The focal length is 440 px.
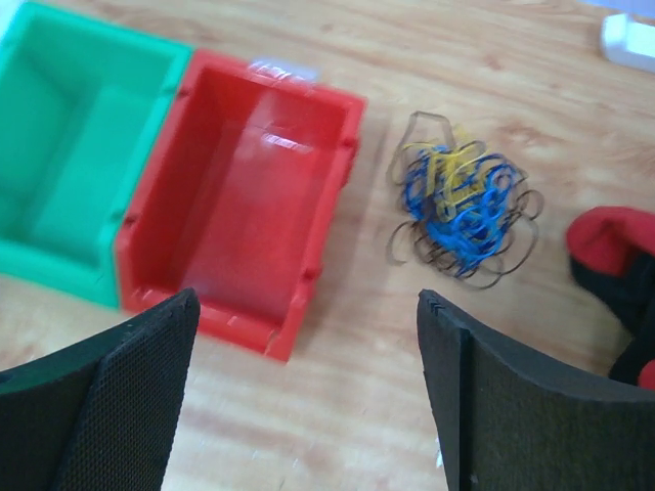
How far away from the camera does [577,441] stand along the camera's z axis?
56 mm

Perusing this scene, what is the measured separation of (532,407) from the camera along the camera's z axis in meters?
0.068

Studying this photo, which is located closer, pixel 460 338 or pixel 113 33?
pixel 460 338

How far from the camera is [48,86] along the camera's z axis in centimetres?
32.1

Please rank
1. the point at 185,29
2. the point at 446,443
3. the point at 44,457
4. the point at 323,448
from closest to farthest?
the point at 44,457, the point at 446,443, the point at 323,448, the point at 185,29

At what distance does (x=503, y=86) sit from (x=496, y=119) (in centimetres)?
3.2

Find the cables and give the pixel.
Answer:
[462,203]

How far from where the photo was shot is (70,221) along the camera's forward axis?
0.340 meters

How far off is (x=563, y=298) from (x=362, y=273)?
6.27 inches

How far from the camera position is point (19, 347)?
12.71 inches

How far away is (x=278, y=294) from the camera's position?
1.097 feet

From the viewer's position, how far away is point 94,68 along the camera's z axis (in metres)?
0.335

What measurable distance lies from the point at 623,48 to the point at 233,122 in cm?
33.6

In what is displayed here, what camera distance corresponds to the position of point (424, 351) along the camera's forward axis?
14.1 centimetres

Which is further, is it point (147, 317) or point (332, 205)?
point (332, 205)

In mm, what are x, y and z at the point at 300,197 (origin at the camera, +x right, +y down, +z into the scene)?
(-22, -38, 351)

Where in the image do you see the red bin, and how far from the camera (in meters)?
[234,205], 0.347 meters

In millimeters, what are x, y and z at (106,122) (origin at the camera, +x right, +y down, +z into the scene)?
(-181, -101, 358)
